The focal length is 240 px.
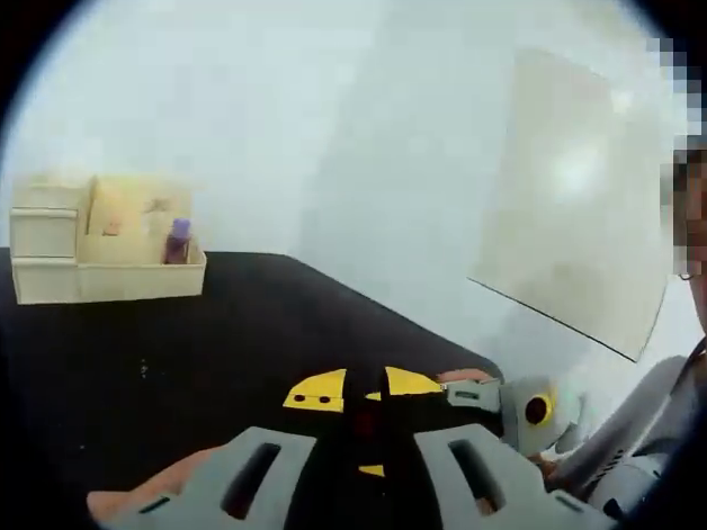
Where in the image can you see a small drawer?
(44,232)

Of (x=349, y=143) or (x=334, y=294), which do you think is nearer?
(x=334, y=294)

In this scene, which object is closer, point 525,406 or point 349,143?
point 525,406

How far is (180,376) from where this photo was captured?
17.1 centimetres

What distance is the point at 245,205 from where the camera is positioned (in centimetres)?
55.7

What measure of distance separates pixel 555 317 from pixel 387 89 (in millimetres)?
761

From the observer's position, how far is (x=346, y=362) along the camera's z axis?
1.025 feet

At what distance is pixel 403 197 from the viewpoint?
1.869 ft

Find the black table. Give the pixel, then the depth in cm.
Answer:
(218, 342), 25.0 cm

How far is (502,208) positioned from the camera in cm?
44.3

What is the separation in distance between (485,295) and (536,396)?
15.11 inches

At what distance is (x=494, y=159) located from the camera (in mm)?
443

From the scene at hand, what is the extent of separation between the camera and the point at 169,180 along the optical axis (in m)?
0.360

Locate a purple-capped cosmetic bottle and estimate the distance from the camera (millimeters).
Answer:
(179,241), 291 millimeters

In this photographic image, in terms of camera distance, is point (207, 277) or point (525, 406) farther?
point (207, 277)

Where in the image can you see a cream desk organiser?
[107, 263]

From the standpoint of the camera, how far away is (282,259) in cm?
68.4

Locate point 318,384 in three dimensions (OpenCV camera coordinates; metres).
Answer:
(-0.015, 0.049, 0.089)

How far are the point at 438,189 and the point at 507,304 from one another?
0.310 metres

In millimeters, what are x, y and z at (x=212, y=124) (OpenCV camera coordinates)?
(-306, -301, 380)

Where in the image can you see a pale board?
(580, 207)

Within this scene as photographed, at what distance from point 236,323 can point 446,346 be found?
1.348 ft
